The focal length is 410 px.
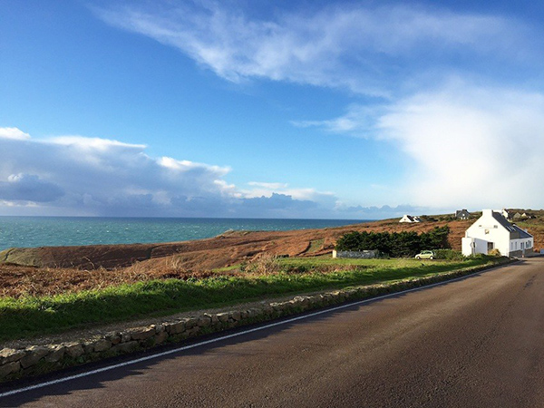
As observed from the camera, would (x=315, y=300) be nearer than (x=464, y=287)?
Yes

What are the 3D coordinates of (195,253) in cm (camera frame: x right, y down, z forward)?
(-1192, 769, 6438)

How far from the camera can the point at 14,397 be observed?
6168 mm

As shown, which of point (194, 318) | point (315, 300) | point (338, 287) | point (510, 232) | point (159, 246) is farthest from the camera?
point (159, 246)

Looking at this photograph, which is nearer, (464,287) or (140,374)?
(140,374)

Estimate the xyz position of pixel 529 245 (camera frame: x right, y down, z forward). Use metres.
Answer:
(42.94, 6.87, 68.88)

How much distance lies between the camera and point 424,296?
17.5 meters

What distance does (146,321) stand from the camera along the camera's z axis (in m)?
10.6

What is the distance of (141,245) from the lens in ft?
251

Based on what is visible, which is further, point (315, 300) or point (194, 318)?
point (315, 300)

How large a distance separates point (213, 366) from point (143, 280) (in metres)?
8.93

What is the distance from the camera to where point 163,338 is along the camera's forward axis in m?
9.24

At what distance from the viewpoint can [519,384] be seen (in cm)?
693

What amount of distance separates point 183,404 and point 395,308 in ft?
32.4

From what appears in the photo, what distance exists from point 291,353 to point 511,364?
14.0 feet

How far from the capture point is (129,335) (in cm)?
865

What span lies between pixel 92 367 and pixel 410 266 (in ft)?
90.2

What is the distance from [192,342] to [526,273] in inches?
1213

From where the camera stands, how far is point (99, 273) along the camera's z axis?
59.5 ft

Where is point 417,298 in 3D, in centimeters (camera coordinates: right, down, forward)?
(587, 382, 1669)

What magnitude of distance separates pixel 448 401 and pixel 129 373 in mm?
5283

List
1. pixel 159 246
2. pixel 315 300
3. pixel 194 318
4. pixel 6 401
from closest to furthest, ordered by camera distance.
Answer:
pixel 6 401
pixel 194 318
pixel 315 300
pixel 159 246

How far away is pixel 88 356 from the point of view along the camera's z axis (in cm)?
793
